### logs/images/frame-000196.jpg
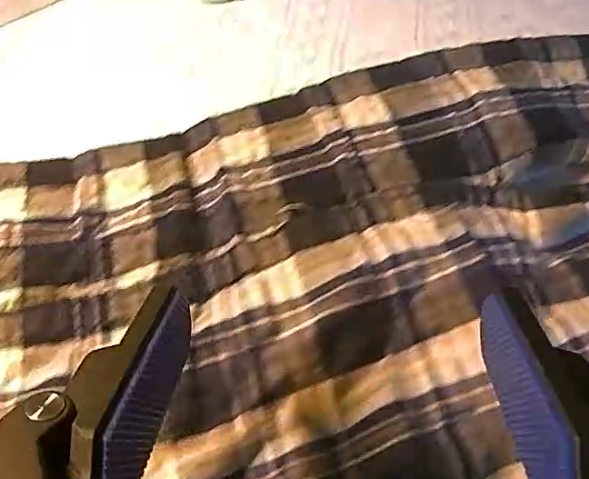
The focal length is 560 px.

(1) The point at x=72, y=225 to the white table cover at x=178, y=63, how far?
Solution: 5 inches
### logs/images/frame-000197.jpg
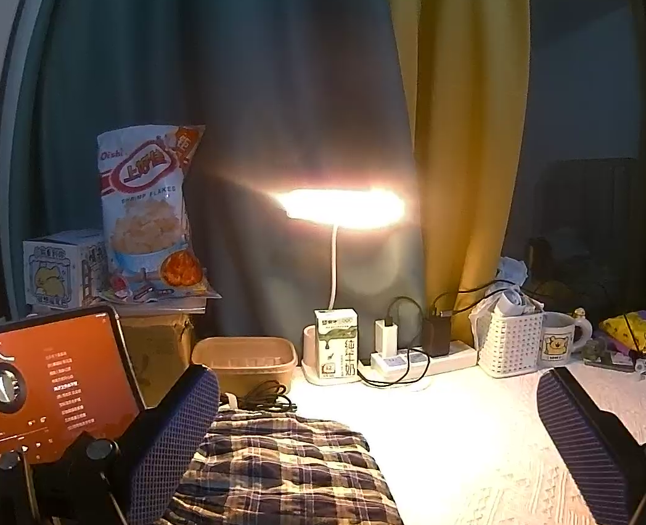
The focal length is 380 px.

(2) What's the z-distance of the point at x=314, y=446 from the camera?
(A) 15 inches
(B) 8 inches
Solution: A
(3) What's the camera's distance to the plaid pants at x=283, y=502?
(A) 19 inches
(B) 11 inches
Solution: B
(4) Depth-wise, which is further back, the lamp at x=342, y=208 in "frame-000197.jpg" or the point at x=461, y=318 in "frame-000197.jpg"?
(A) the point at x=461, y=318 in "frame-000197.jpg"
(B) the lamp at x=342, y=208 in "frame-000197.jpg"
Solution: A
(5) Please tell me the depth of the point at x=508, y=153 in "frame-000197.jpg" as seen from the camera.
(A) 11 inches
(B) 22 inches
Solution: B
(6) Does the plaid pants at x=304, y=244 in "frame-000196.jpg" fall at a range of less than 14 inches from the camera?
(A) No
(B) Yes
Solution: B
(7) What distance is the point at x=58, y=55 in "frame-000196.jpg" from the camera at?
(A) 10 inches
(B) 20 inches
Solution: A
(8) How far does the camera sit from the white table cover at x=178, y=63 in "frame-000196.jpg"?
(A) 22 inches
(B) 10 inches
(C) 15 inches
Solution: B
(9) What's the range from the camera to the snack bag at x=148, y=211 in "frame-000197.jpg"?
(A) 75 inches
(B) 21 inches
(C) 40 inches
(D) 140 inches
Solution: B
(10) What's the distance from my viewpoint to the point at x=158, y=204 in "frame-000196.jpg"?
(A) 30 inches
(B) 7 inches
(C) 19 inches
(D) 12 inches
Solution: B
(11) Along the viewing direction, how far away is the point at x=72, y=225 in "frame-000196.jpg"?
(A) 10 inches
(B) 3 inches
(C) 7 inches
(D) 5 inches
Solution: C
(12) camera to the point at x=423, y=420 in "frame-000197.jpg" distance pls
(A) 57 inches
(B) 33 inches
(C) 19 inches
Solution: C
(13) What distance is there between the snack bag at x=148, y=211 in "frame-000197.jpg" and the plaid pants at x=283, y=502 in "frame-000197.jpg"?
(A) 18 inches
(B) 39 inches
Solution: A
